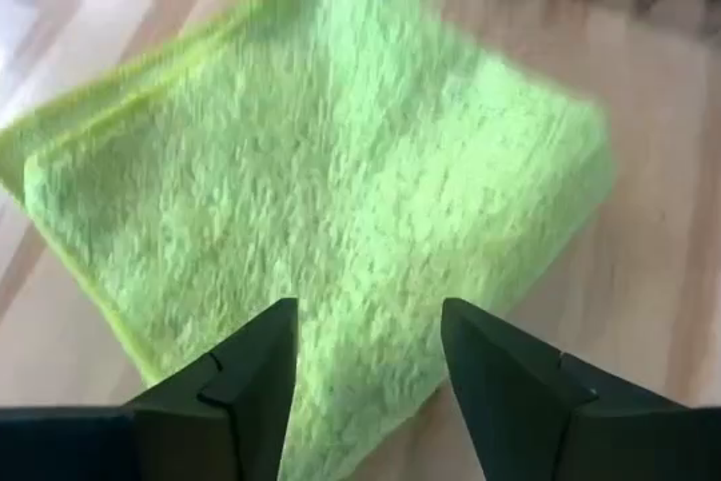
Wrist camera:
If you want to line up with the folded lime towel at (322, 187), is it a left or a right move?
left
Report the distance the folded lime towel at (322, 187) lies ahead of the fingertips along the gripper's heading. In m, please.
approx. 0.038 meters
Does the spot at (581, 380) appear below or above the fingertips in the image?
below
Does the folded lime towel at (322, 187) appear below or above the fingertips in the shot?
above
